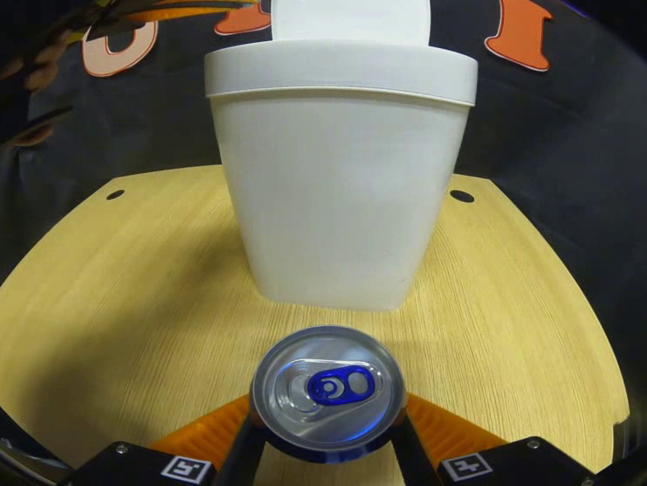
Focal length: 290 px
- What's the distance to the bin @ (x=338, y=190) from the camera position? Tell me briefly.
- From where the picture was taken, the bin @ (x=338, y=190) is about 18.4cm away.
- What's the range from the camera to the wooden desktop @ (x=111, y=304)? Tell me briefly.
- The z-distance from the camera to the wooden desktop @ (x=111, y=304) is 27.2cm.
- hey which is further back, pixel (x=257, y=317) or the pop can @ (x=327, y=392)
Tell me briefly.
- As for pixel (x=257, y=317) and the pop can @ (x=327, y=392), the farther away is pixel (x=257, y=317).
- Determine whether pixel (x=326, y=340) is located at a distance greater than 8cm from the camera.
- yes
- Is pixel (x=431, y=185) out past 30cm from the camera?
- no
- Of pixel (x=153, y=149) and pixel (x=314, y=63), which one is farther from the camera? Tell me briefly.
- For pixel (x=314, y=63) versus pixel (x=153, y=149), the deeper object is pixel (x=153, y=149).
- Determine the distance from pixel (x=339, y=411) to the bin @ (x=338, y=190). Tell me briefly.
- Going straight from pixel (x=339, y=411) to the bin @ (x=338, y=190) covers 14.7cm.
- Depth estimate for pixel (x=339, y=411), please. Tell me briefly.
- From the viewpoint of this photo, pixel (x=339, y=411) is 8.8cm away.
